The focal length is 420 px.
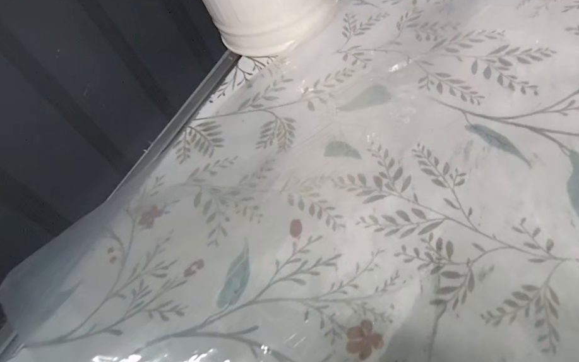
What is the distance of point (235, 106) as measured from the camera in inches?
11.42

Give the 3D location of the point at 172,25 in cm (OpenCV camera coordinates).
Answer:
(-8.7, -11.6, 36.9)

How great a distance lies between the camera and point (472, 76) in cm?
22.8

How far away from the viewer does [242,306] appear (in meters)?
0.201

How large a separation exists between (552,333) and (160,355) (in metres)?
0.161

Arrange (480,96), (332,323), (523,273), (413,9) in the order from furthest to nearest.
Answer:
(413,9) → (480,96) → (332,323) → (523,273)

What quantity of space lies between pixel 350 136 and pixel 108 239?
0.137 m

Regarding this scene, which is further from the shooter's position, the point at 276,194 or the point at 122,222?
the point at 122,222

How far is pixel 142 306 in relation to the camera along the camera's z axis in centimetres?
22.2

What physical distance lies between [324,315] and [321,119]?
0.112 m

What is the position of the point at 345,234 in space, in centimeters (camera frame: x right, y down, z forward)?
(2.7, 2.3, 20.0)

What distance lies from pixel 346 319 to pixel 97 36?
25.6cm

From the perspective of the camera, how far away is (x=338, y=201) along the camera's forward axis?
213 millimetres

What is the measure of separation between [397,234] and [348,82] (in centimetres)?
11.1

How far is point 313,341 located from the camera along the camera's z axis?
17.7 cm

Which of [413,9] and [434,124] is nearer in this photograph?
[434,124]

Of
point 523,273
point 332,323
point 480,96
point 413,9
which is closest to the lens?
point 523,273

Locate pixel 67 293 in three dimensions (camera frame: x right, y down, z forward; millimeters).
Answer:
(-103, 51, 246)

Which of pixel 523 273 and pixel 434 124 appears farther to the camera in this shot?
pixel 434 124

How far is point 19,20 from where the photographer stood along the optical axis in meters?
0.290

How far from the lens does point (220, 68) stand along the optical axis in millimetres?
328

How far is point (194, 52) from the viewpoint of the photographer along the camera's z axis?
389 mm

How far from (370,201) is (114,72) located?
0.223 meters
